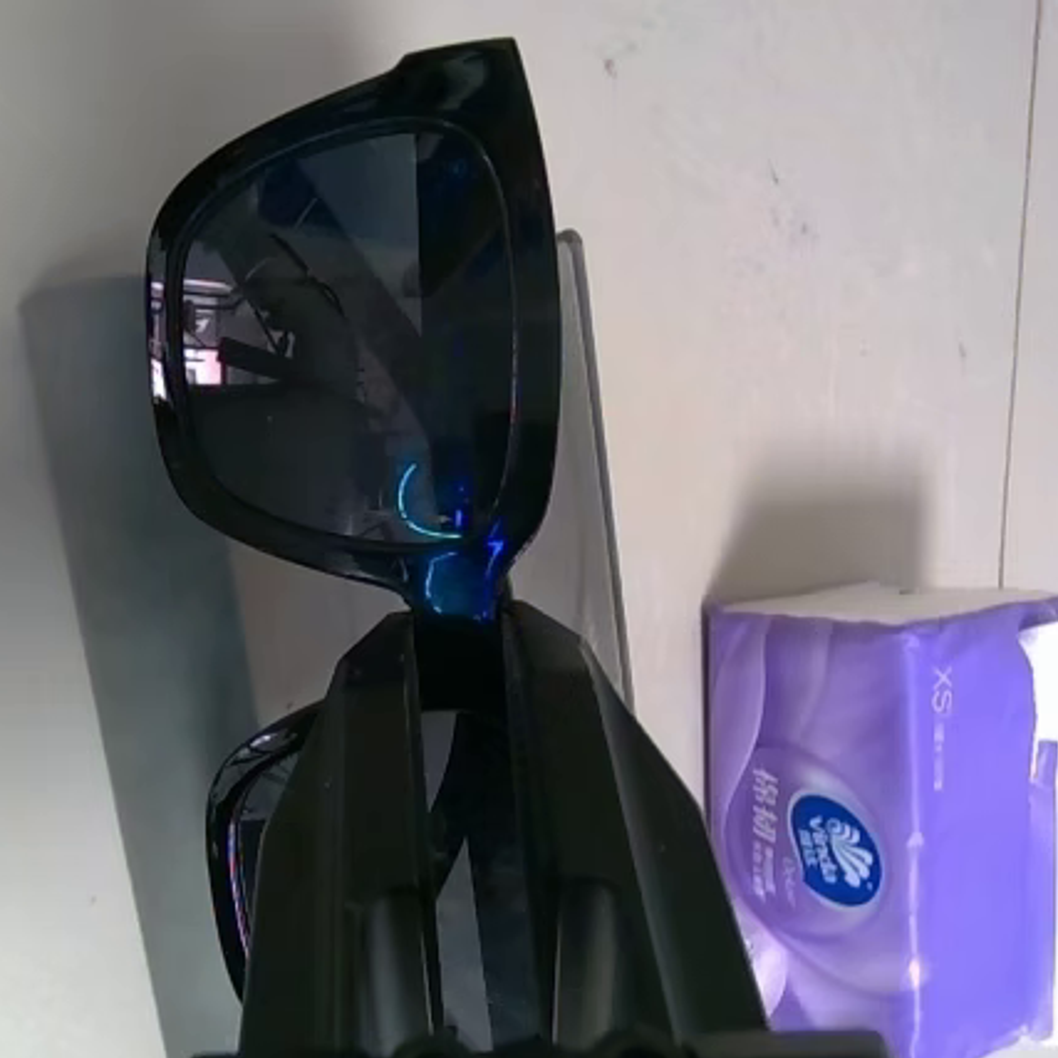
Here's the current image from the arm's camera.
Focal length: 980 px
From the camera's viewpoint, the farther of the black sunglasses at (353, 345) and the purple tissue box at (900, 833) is the purple tissue box.
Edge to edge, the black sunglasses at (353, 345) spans 54 millimeters.
